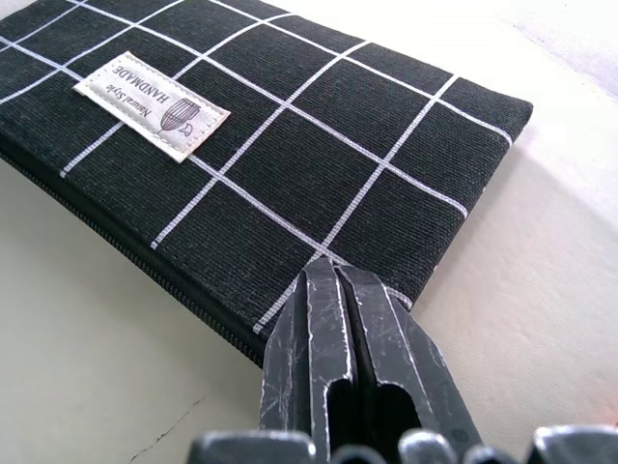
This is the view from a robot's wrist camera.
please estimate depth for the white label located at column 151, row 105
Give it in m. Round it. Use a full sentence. From the viewpoint of this photo, the white label located at column 151, row 105 is 0.13 metres away.
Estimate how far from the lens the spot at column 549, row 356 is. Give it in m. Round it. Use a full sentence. The distance between the lens and the spot at column 549, row 356 is 0.11 metres.
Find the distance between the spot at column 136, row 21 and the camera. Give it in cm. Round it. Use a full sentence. The camera sees the spot at column 136, row 21 at a depth of 16 centimetres.
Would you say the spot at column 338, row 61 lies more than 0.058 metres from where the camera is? yes
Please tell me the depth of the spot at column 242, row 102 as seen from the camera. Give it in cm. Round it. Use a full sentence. The spot at column 242, row 102 sits 13 centimetres from the camera.
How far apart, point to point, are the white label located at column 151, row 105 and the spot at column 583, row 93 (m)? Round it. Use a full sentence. The direct distance between the white label located at column 151, row 105 and the spot at column 583, row 93 works out to 0.17 metres.
